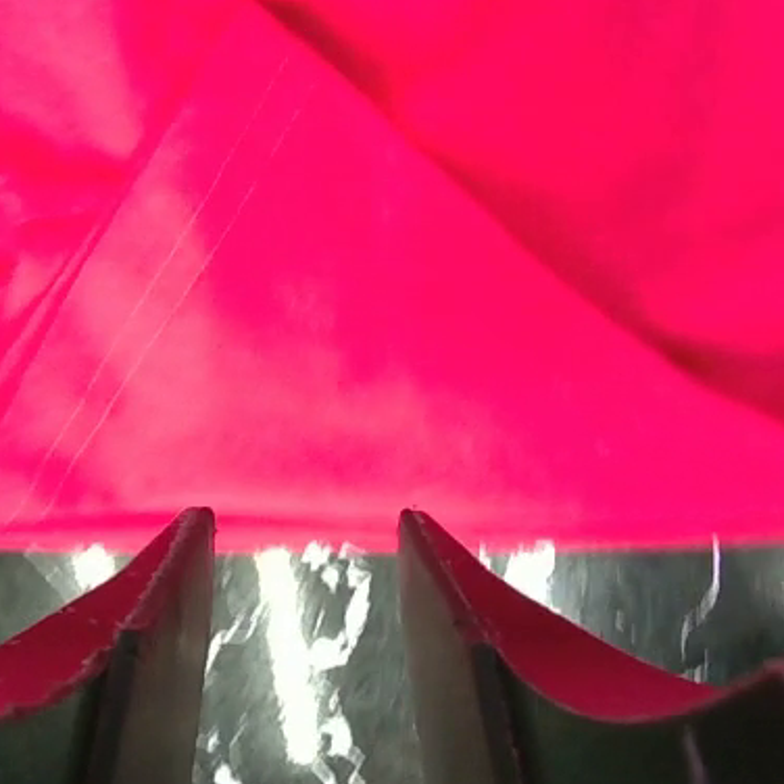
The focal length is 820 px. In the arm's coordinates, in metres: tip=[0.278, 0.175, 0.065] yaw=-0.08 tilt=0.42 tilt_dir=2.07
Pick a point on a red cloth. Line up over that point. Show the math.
Red cloth: at (557, 228)
Where the gripper would land: (358, 399)
Error right in the image ≈ 0.041 m
Error up in the image ≈ 0.043 m
Image right, in the arm's axes = (cos(yaw), sin(yaw)) = (cos(-0.08), sin(-0.08)) = (0.997, -0.080)
Image up, in the arm's axes = (-sin(yaw), cos(yaw)) = (0.080, 0.997)
Move = error right × image right + error up × image up = 0.041 × (0.997, -0.080) + 0.043 × (0.080, 0.997) = (0.044, 0.040) m
New position = tip + move = (0.278, 0.175) + (0.044, 0.040) = (0.322, 0.215) m
Length of the move = √(0.044² + 0.040²) = 0.059 m
Lined up to begin with (within 0.02 m)? 0.059 ≥ 0.02, so no
